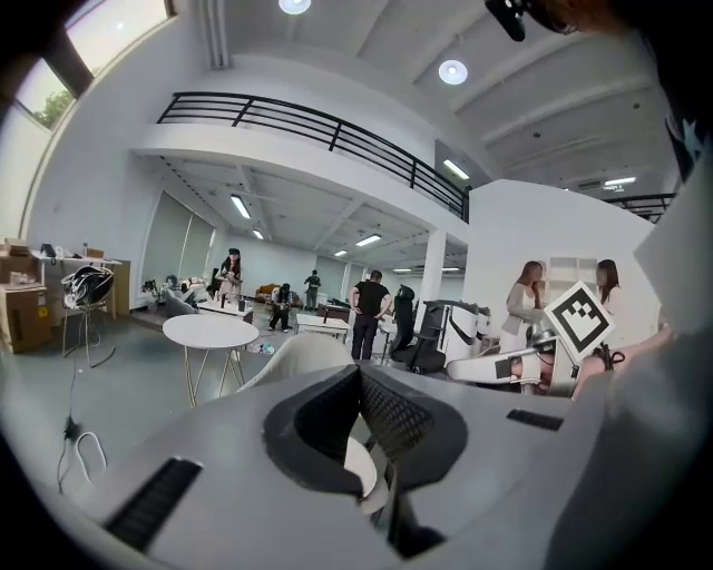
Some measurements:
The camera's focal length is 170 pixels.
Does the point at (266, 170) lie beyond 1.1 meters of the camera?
Yes
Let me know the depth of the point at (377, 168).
2.46 meters
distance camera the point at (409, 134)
2.76 meters
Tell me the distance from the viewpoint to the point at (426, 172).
2.85 meters
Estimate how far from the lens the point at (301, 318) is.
2.15 meters
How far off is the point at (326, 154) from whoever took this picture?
1.91 meters
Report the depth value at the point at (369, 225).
3.83 meters
